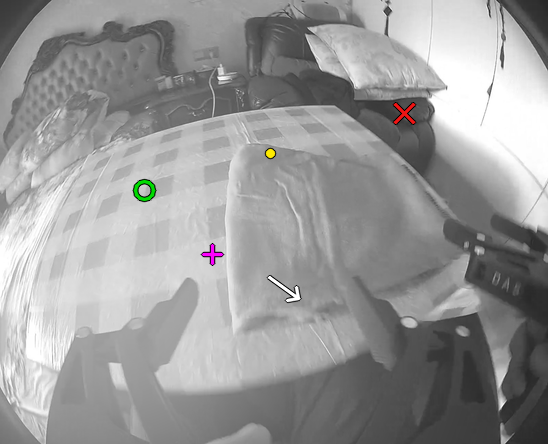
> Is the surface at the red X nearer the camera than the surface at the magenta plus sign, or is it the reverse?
The surface at the magenta plus sign
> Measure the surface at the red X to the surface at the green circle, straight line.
Roughly 1.066 m
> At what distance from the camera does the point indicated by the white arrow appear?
Roughly 0.187 m
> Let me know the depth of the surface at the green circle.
Roughly 0.341 m
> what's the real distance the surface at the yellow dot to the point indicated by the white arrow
Roughly 0.213 m
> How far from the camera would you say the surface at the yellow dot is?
Roughly 0.304 m
